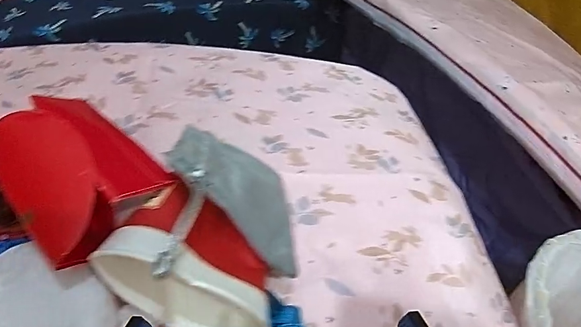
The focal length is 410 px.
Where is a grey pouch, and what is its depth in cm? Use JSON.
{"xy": [244, 190], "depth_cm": 21.7}
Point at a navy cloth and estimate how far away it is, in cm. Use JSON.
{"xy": [165, 4], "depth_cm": 59.8}
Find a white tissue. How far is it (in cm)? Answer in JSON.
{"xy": [32, 316], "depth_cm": 17.2}
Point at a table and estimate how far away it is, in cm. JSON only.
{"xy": [337, 149], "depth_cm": 34.2}
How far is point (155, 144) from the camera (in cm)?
31.0
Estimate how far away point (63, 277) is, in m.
0.181
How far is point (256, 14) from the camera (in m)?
0.674
